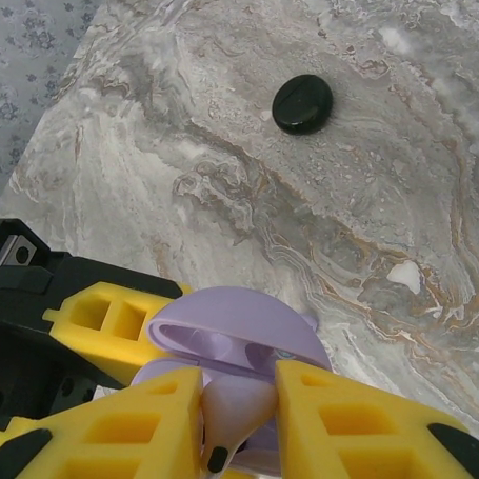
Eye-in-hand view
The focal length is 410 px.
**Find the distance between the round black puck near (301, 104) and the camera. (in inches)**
12.4 in

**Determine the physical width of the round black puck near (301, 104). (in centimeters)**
4.8 cm

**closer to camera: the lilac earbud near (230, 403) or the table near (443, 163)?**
the lilac earbud

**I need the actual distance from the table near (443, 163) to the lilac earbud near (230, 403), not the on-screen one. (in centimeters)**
24.2 cm

